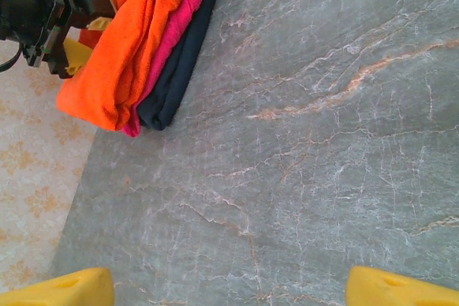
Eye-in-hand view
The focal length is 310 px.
Q1. Moving forward 0.2 m along where it's aimed, does the hand stay short of the orange cloth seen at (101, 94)?
A1. yes

Q2. What is the lateral distance, with direction, from the gripper tips to the orange cloth? Report lengths in metres.
A2. left: 0.138 m

